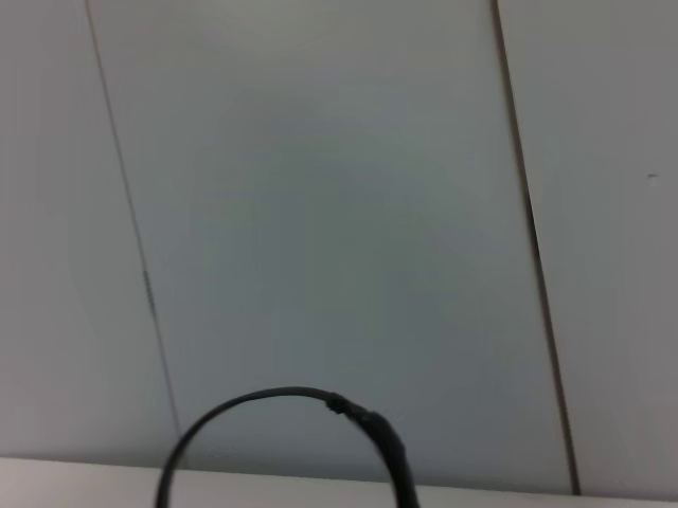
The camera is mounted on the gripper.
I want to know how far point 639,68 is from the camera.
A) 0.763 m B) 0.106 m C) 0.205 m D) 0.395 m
D
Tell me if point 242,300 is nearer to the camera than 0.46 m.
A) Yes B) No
B
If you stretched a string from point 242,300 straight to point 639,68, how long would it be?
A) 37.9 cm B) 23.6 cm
A
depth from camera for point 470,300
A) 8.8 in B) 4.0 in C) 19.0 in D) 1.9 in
C
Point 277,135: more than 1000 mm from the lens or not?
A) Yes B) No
B
